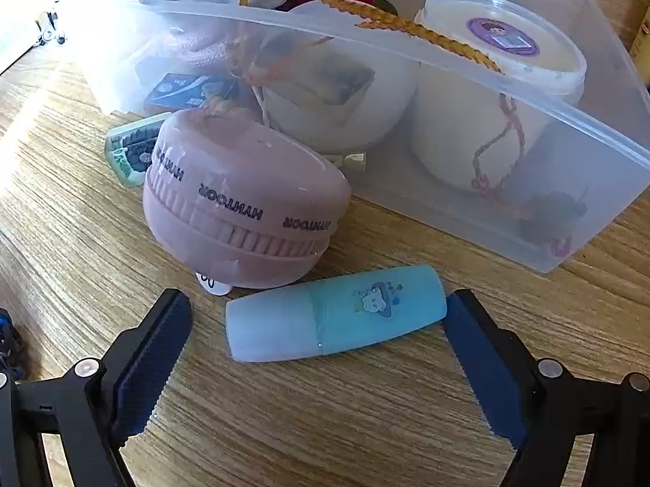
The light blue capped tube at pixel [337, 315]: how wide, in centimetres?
2.4 cm
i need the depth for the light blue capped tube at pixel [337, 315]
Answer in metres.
0.104 m
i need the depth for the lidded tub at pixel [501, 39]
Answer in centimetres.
10.5 cm
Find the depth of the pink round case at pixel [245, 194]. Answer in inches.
3.2 in
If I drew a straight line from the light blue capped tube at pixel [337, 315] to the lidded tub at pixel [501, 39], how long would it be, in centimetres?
11.0 cm
